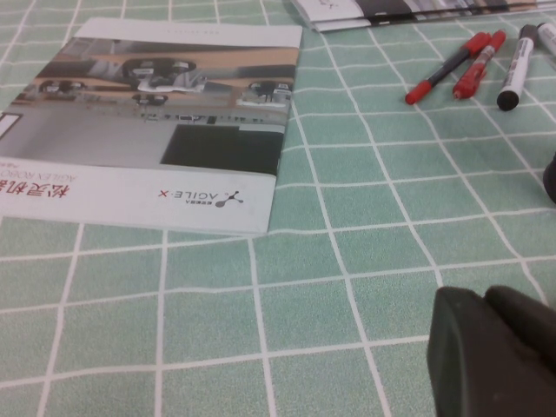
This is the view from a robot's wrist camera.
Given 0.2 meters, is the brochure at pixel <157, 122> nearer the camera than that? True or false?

False.

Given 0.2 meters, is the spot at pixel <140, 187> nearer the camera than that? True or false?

False.

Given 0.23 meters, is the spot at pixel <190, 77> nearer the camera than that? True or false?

False.

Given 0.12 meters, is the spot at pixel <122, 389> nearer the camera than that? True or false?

False.

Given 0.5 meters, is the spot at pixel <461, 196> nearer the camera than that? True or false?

True.

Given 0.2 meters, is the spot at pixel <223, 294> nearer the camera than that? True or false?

False.

